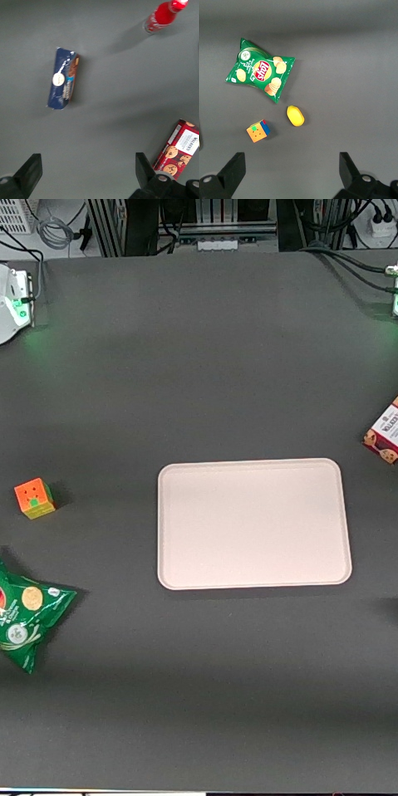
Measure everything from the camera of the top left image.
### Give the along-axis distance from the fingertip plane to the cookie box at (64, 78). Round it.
26 cm from the fingertips.

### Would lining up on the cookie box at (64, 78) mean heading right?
no

